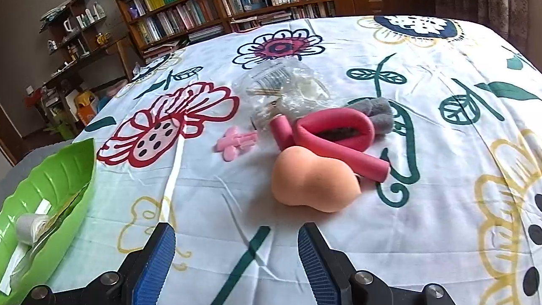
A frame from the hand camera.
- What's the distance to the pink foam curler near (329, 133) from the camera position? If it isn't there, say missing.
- about 0.182 meters
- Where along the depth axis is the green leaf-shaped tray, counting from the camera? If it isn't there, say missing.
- about 0.285 meters
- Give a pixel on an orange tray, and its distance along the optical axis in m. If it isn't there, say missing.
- missing
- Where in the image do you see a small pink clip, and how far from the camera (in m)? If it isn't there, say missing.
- (235, 143), 0.239 meters
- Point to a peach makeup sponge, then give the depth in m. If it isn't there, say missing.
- (314, 179), 0.149 meters
